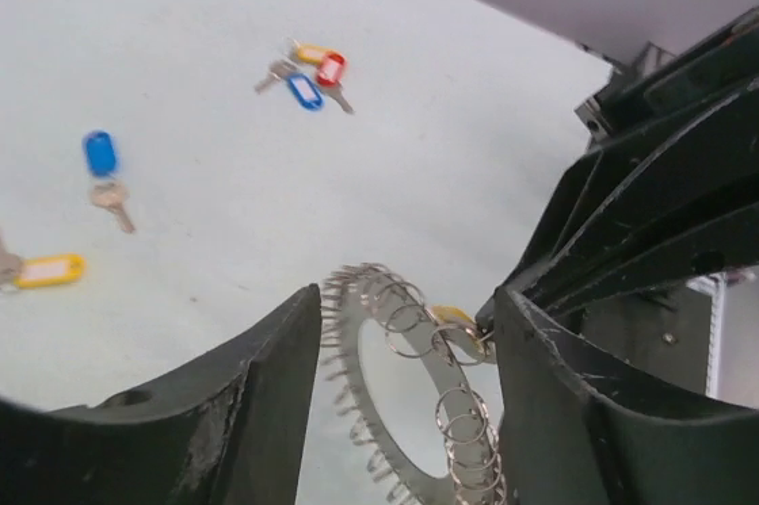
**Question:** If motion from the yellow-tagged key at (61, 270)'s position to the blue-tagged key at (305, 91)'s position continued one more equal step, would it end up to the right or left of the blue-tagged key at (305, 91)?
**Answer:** right

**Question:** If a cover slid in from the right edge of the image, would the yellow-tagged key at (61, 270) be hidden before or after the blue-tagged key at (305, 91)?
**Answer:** after

